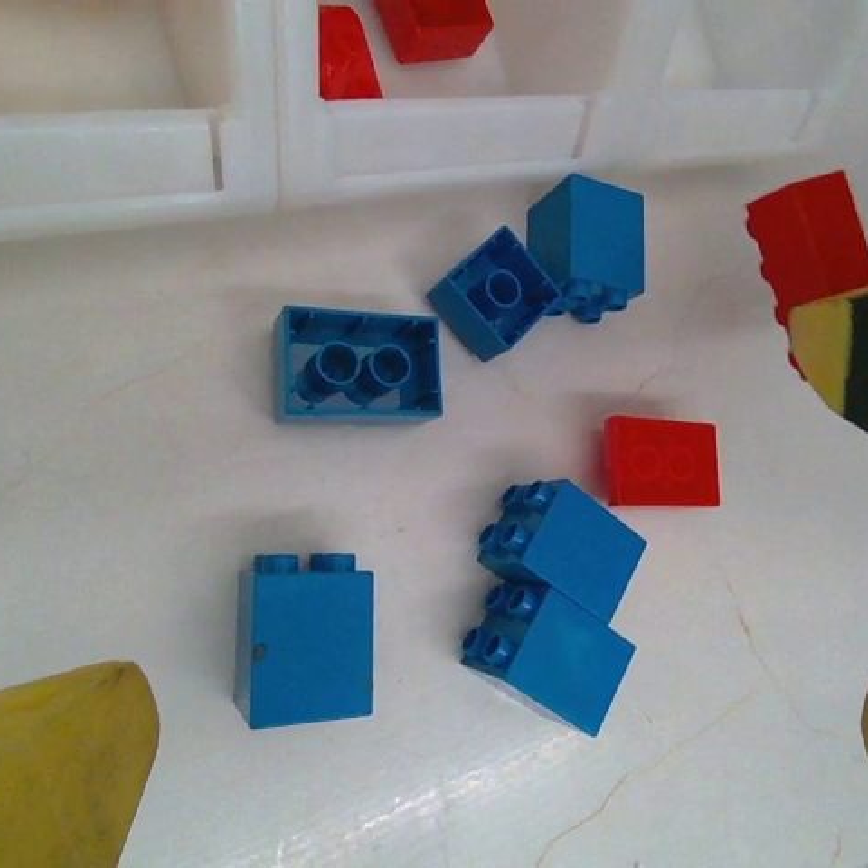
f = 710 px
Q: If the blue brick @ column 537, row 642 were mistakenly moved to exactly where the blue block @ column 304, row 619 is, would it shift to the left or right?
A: left
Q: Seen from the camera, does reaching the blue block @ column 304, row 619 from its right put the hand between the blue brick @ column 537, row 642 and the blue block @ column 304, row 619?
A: yes
